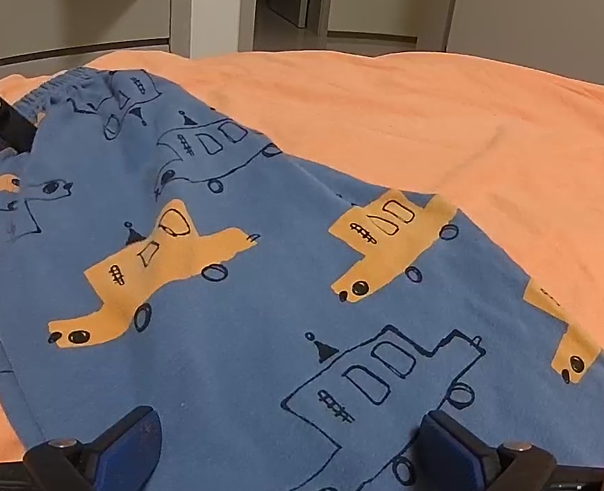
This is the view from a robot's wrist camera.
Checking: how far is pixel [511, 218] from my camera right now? It's about 27.2 centimetres away.
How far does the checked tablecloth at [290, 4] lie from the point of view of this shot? I can't spot any checked tablecloth.
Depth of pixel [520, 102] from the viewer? It's about 44.4 centimetres away.
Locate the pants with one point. [257, 304]
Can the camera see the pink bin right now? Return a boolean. False
